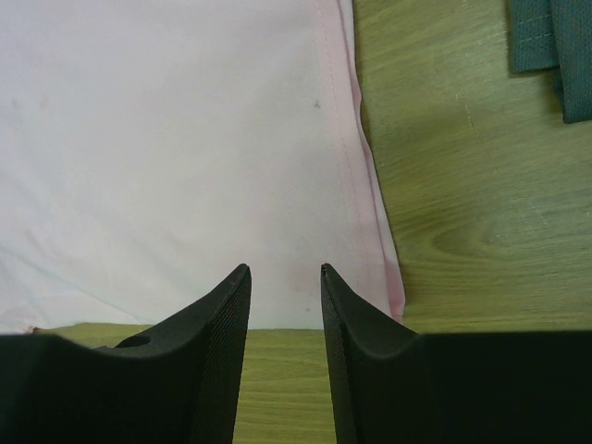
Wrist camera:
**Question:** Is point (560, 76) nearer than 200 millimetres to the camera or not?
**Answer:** yes

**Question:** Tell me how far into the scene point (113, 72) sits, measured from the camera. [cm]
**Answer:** Around 23.3 centimetres.

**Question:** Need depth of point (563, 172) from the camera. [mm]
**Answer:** Around 158 millimetres.

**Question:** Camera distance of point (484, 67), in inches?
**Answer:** 6.2 inches from the camera.

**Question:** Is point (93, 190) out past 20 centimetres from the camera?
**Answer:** yes

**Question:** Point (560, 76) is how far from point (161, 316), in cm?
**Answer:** 28.2 centimetres or so.

